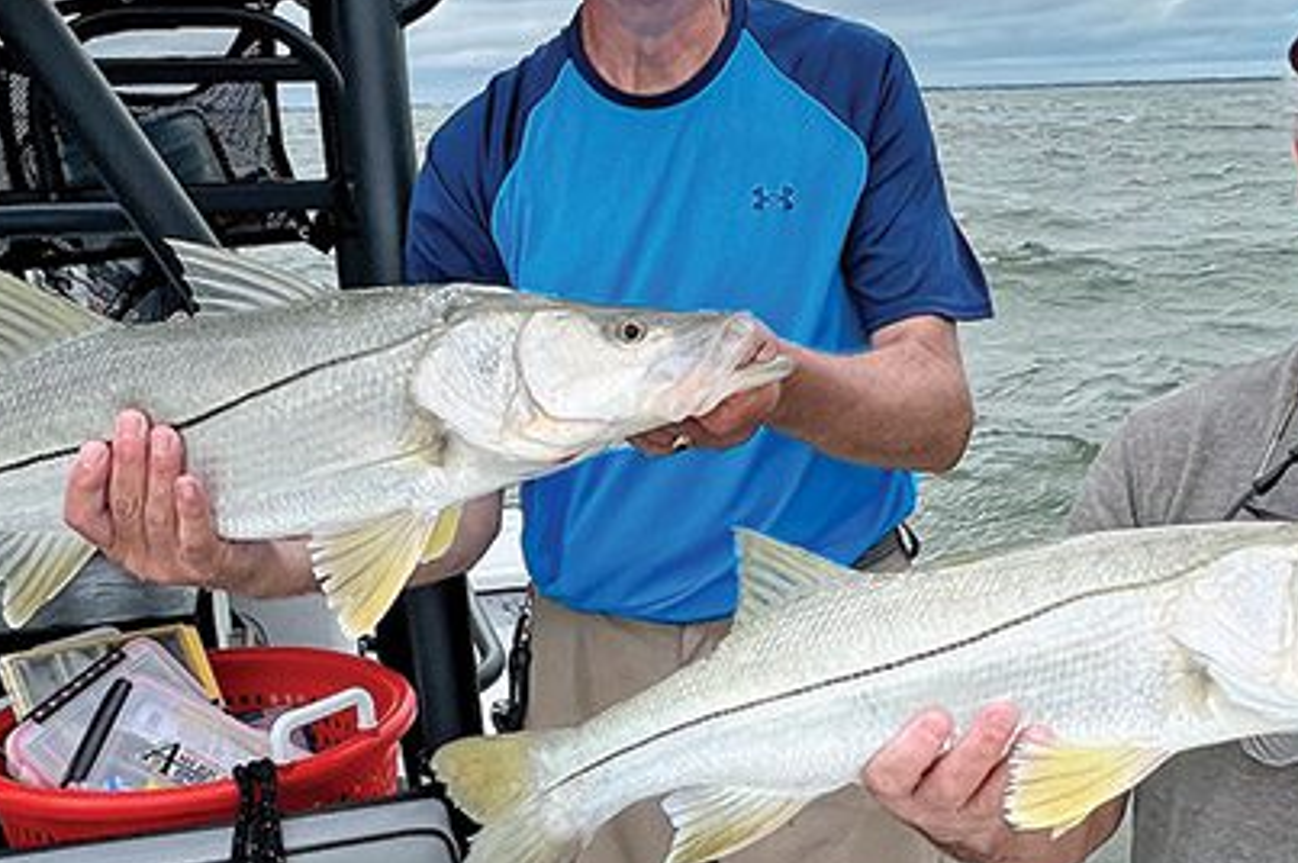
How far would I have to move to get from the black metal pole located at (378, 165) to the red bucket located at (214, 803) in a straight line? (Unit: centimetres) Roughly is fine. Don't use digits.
Fifty-nine centimetres.
